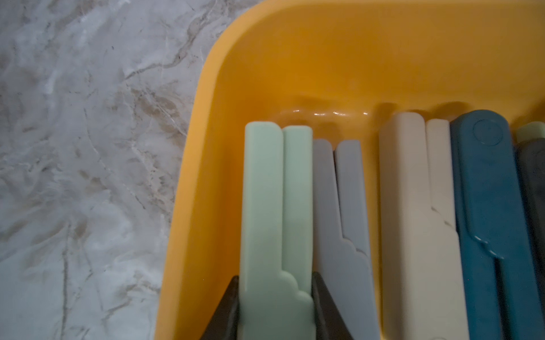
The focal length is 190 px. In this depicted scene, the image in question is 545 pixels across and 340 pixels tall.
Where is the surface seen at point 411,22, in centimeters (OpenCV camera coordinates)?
(6.6, -6.6, 9.5)

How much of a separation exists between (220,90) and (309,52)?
56mm

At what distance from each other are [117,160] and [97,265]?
0.244ft

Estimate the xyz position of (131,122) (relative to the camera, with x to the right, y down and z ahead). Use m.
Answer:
(-0.118, -0.037, 0.159)

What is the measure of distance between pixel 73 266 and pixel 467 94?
0.292 metres

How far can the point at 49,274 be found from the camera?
13.3cm

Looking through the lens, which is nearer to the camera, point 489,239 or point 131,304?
point 489,239

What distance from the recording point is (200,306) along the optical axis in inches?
3.06

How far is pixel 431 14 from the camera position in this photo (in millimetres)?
91

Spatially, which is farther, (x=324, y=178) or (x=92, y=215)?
(x=92, y=215)

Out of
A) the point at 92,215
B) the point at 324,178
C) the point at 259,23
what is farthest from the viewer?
the point at 92,215

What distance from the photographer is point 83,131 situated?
158 millimetres

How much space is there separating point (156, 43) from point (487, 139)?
0.854 feet

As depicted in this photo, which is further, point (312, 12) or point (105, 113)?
point (105, 113)

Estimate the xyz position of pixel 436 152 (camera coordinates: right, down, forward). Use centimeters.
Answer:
(10.2, -1.0, 12.1)

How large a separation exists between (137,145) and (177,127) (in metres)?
0.035

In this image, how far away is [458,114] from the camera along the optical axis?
0.140m

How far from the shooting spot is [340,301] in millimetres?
100

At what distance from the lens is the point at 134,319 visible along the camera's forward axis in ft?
0.414

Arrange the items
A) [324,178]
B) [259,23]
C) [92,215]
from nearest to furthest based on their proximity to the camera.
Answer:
[259,23], [324,178], [92,215]

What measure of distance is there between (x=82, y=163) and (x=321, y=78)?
7.60 inches

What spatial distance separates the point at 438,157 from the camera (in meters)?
0.120

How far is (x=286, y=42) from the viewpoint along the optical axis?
102mm
